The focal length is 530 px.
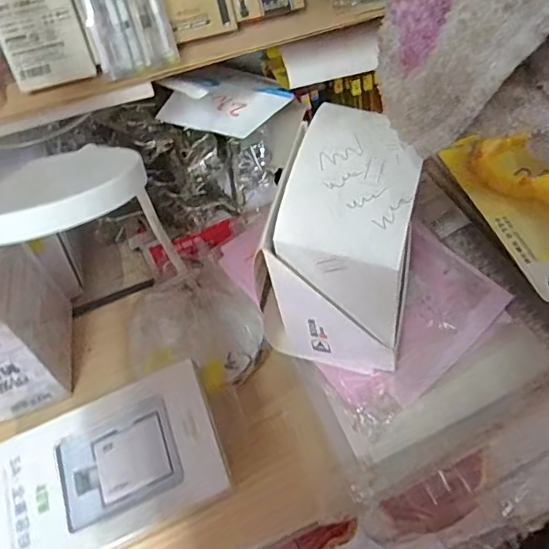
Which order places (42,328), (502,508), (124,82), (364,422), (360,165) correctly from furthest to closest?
(502,508) → (42,328) → (124,82) → (364,422) → (360,165)

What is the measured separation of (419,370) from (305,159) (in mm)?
194

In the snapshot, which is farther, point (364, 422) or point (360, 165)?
point (364, 422)

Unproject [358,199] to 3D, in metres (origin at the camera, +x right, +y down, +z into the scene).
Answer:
(0.051, -0.048, 0.317)

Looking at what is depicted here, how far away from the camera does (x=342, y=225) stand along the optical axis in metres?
0.316

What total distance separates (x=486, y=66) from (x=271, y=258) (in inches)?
7.97

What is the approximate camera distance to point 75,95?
0.456 meters

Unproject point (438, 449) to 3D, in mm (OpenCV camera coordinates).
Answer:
(120, 120, 419)

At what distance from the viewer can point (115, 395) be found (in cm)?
46.4

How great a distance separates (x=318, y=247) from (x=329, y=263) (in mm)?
13

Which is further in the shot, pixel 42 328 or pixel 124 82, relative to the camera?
pixel 42 328

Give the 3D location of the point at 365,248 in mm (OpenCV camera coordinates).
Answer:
(54, -18, 313)

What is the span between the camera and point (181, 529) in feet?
1.425

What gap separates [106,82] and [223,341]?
0.842 ft

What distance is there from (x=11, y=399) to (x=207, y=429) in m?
0.185

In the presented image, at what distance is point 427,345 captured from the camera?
0.429m

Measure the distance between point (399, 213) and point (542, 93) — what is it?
0.136 m

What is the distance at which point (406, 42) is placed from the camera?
17.3cm

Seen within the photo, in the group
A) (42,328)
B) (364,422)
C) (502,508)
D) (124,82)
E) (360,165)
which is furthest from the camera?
(502,508)

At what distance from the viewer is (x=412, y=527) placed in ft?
2.070

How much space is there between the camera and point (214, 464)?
0.438m

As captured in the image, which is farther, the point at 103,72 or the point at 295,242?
the point at 103,72

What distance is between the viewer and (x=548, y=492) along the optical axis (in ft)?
1.943
